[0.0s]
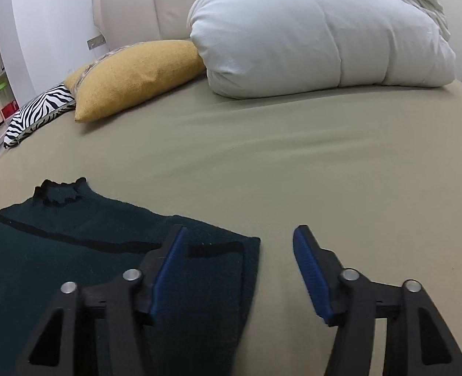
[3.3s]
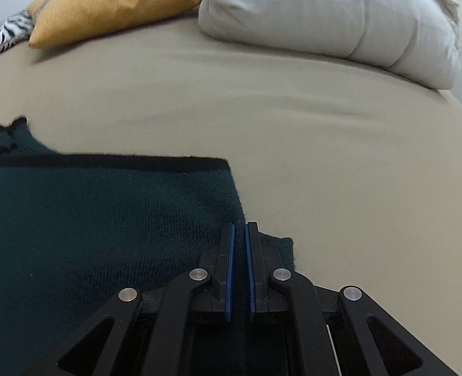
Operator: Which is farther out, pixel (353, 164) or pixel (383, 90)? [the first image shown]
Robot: pixel (383, 90)
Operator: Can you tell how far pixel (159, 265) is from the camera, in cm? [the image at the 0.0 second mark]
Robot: 8.3 centimetres
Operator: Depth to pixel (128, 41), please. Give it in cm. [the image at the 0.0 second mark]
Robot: 110.9 centimetres
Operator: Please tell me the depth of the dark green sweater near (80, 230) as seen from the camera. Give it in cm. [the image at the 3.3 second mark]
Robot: 9.9 centimetres
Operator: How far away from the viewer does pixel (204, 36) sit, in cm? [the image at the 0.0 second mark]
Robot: 22.4 centimetres
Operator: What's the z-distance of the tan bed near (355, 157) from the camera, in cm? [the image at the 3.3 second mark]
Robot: 13.9 centimetres
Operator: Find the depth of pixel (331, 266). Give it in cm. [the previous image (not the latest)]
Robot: 7.9 centimetres
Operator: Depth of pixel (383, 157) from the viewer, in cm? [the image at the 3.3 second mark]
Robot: 14.4 centimetres
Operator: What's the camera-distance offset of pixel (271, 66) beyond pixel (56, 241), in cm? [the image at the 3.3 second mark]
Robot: 11.0 centimetres
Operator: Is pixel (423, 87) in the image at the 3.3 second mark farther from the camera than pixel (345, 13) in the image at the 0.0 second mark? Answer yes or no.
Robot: yes
